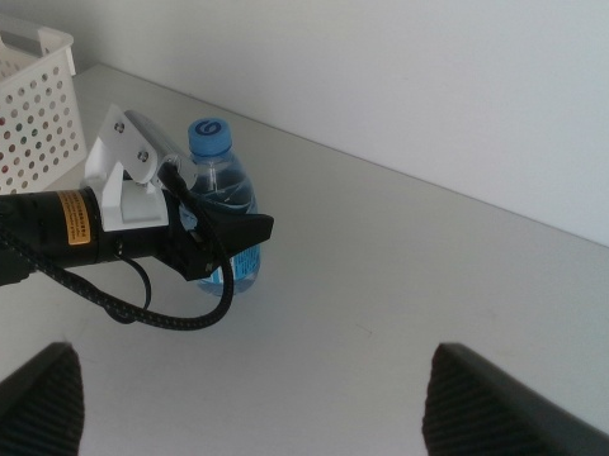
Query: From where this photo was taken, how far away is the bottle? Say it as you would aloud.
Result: seventeen inches
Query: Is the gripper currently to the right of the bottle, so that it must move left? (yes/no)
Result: yes
